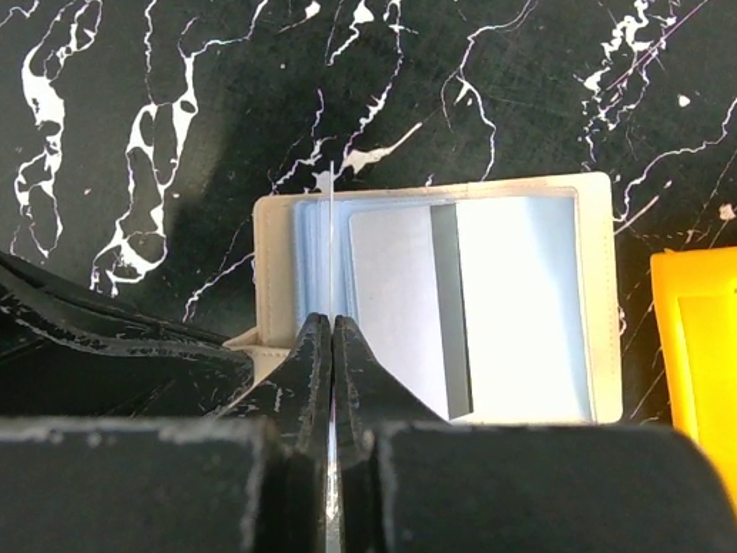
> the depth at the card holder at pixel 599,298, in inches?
9.1
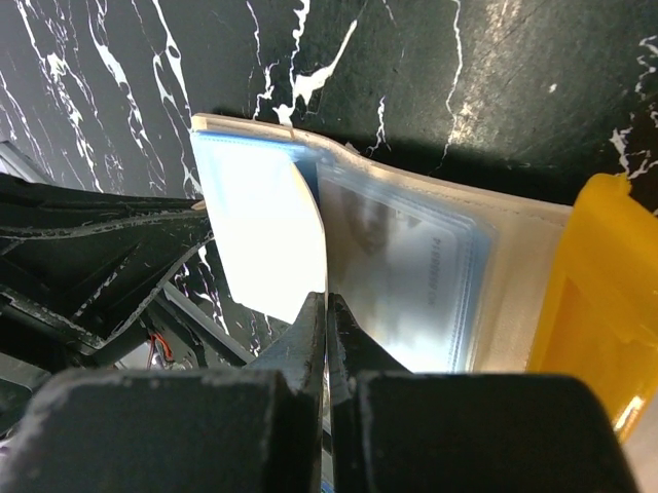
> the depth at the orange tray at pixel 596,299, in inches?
2.5
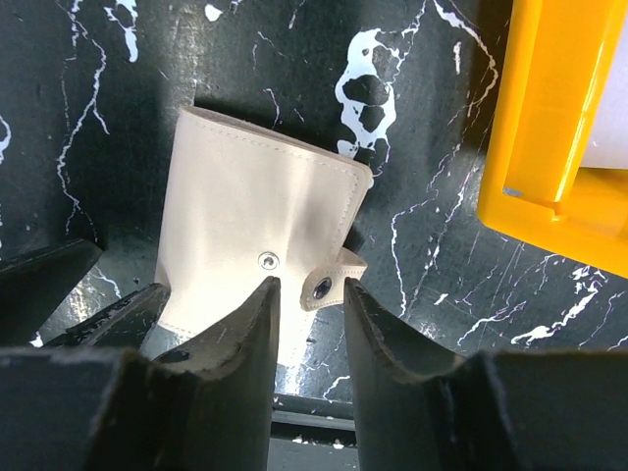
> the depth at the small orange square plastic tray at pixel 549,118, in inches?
4.5
